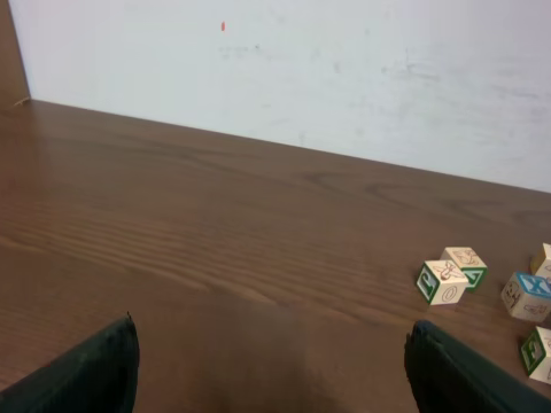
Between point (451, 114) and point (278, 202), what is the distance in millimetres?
296

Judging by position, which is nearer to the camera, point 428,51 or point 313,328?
point 313,328

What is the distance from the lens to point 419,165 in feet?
1.940

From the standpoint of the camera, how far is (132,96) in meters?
0.629

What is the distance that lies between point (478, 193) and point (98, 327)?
52.0cm

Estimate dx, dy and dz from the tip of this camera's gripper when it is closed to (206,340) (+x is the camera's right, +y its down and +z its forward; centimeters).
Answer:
(-5.2, 6.9, 19.0)

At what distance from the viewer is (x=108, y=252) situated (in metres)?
0.354

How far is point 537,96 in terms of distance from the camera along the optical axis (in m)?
0.511

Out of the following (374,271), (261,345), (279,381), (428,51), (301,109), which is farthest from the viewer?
(301,109)

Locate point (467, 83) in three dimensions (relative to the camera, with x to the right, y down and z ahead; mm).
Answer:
(268, -172, 519)

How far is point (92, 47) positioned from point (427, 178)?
22.57 inches

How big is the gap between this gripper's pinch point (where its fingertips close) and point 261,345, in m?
0.206

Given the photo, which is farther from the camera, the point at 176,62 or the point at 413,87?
the point at 176,62

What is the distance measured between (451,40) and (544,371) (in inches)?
16.18

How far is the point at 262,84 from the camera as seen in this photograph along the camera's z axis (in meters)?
0.576

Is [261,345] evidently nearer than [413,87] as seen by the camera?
Yes

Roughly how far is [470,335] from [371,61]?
1.253ft

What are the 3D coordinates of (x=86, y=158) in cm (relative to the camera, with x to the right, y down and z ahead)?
(-25.7, -6.5, 50.3)

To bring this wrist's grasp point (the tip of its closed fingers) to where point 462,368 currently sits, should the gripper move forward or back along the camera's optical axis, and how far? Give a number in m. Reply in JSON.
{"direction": "back", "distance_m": 0.024}

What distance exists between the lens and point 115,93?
63.3 centimetres

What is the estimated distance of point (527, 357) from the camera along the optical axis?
296mm

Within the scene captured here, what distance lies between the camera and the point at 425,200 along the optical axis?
0.513 m

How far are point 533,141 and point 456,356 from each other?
1.938 ft

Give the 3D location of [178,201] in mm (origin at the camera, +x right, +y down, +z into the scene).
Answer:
(-115, -6, 442)

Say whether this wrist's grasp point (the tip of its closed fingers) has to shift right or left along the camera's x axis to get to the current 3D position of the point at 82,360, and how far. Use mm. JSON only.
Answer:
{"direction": "left", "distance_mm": 36}

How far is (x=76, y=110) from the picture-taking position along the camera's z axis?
64.5 cm

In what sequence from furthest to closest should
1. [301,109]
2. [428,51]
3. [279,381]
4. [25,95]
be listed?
1. [25,95]
2. [301,109]
3. [428,51]
4. [279,381]
